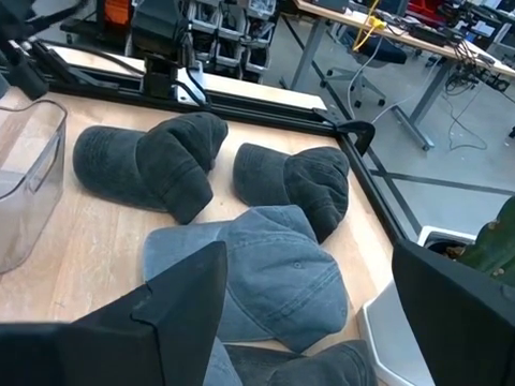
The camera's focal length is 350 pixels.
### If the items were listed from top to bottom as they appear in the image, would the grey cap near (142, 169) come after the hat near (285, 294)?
no

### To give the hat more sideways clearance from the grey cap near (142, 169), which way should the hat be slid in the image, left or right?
right

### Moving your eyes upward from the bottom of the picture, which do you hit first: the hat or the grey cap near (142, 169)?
the hat

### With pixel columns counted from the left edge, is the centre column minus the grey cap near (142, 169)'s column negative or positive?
positive

